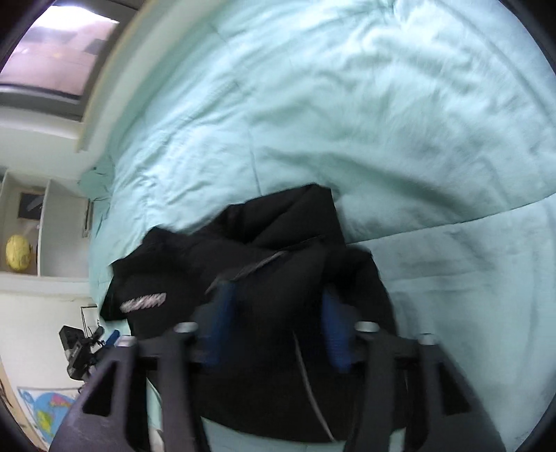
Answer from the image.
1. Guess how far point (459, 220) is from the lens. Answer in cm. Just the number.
14.1
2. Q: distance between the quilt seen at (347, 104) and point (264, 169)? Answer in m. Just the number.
0.141
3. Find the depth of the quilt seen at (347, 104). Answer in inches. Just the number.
8.5
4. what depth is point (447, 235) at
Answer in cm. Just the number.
15.0
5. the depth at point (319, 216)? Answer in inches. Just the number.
8.7
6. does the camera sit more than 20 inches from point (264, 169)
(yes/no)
no
